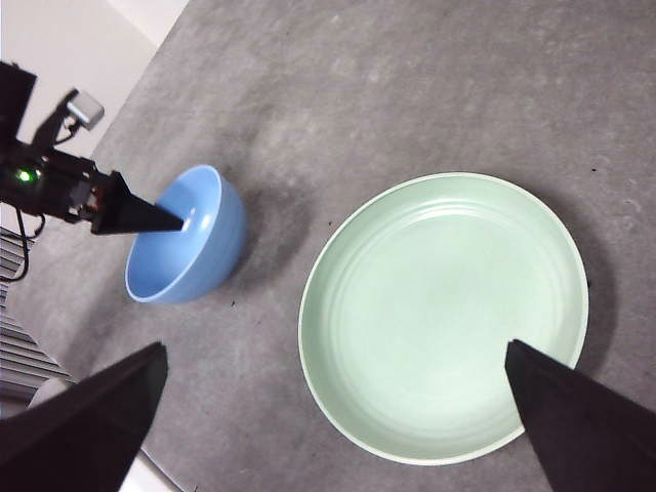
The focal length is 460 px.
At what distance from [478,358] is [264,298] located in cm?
20.0

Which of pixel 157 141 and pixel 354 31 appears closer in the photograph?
pixel 354 31

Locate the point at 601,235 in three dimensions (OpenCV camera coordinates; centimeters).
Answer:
(16.7, -0.6, 29.2)

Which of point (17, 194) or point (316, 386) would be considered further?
point (17, 194)

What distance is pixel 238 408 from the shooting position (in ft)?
1.263

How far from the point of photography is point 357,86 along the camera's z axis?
482mm

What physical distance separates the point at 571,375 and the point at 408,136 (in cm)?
34.0

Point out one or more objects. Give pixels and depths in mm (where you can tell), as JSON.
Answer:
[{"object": "plate", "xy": [446, 318], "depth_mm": 319}, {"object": "bowl", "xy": [190, 251]}]

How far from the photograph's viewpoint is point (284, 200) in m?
0.466

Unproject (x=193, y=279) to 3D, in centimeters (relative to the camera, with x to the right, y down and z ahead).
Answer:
(-11.8, 2.9, 38.2)

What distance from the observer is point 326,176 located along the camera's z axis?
44.8 cm

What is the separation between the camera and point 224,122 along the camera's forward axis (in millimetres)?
593

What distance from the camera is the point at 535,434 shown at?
10.7cm

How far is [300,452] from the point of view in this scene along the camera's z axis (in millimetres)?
339

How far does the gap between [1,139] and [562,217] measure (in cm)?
42.5

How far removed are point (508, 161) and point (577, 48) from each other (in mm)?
106

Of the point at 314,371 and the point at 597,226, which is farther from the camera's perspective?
the point at 314,371

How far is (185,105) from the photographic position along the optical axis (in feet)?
2.205
